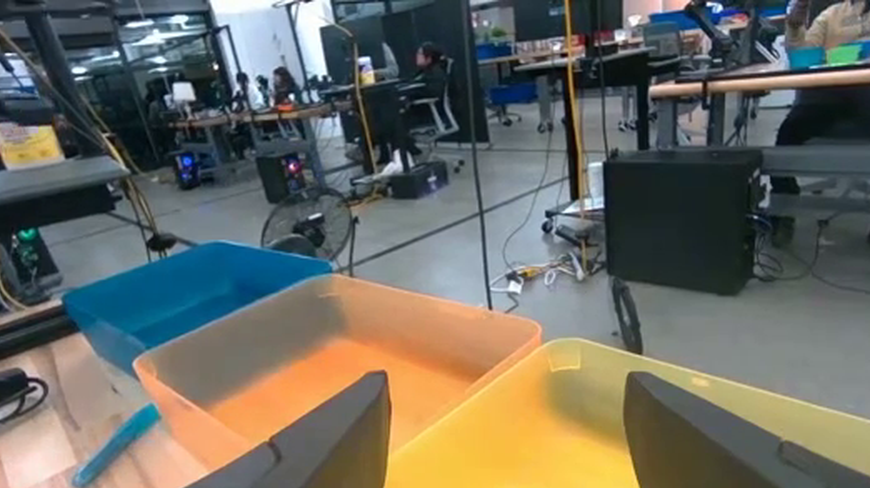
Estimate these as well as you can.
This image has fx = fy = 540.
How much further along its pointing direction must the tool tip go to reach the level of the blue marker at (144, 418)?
28.0 cm.
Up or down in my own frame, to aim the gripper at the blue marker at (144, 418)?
Down.
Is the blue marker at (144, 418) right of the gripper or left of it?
Left.
